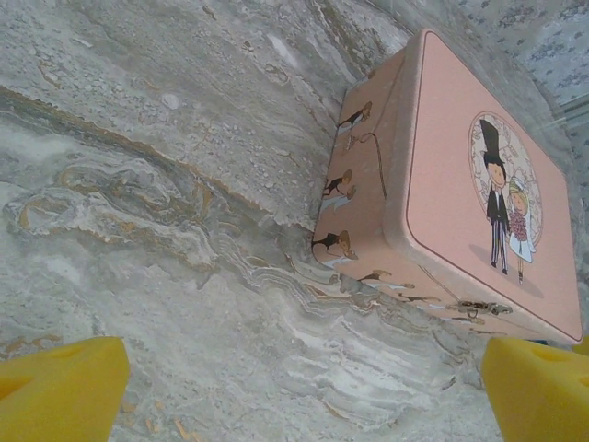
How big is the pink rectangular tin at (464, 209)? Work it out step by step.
True size ≈ 19.2 cm
Opposite edges: (441, 318), (490, 93)
Apparent size = √((490 − 441)² + (318 − 93)²) = 230 px
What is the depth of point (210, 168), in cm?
22.8
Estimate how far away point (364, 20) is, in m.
0.365
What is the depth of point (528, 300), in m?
0.258
